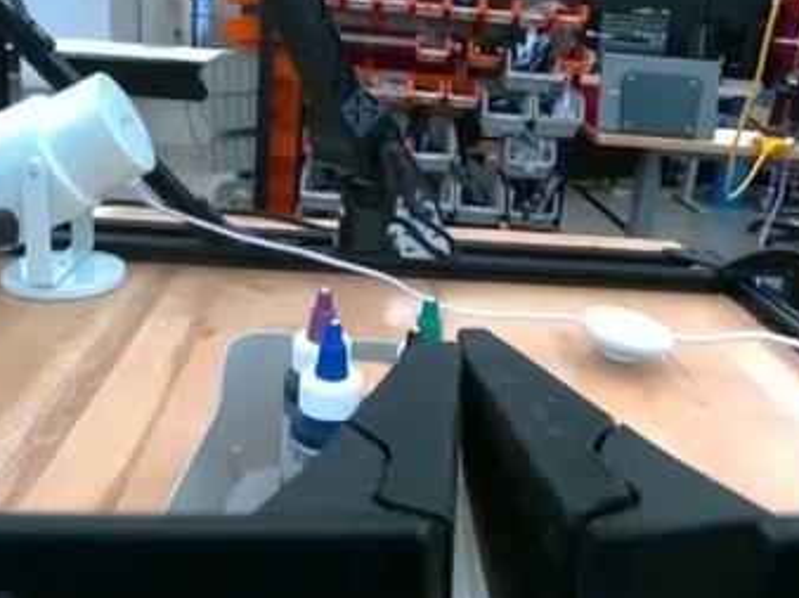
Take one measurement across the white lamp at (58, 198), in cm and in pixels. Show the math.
Real size ≈ 16.9 cm
Edge pixels: (12, 106), (105, 292)
Size in pixels = sqrt((105 - 12)^2 + (292 - 106)^2) = 208 px
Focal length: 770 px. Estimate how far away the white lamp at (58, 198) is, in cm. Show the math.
Distance from the camera = focal length * real size / size in pixels = 770 * 16.9 / 208 = 62.6 cm
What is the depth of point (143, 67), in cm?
341.1
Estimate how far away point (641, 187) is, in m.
2.49
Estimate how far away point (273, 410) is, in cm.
40.8
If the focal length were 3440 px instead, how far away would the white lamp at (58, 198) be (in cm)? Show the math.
Distance from the camera = focal length * real size / size in pixels = 3440 * 16.9 / 208 = 279.5 cm
